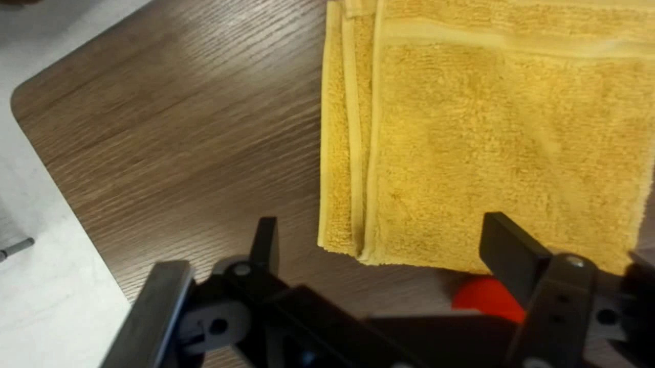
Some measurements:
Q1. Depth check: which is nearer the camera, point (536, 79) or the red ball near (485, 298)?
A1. point (536, 79)

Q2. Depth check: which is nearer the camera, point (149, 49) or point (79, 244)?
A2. point (149, 49)

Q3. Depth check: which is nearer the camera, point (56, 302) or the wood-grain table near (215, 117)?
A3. wood-grain table near (215, 117)

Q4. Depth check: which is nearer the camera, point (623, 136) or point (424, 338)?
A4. point (424, 338)

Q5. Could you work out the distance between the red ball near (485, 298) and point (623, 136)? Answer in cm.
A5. 12

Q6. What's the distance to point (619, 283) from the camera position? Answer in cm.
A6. 11

